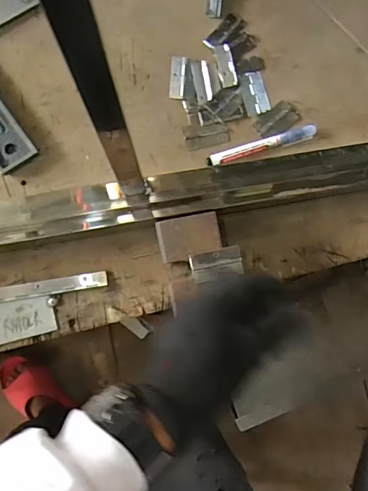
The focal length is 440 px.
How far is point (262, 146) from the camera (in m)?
0.528
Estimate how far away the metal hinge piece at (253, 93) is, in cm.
54.0
